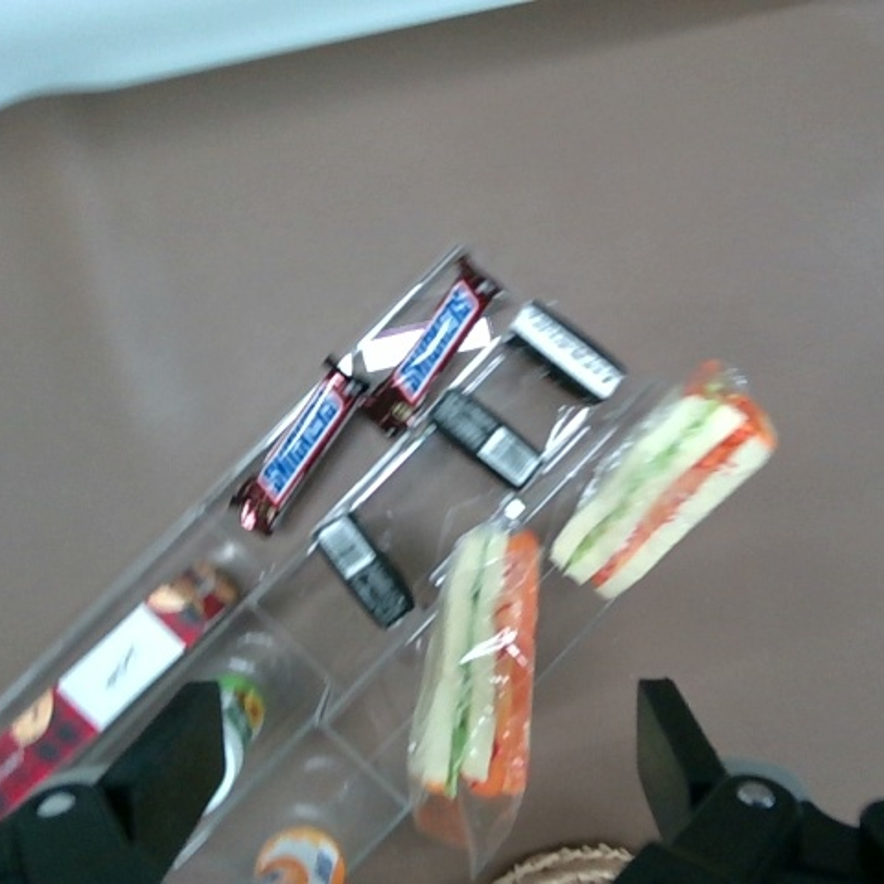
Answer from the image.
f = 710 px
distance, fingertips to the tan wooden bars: not in the image
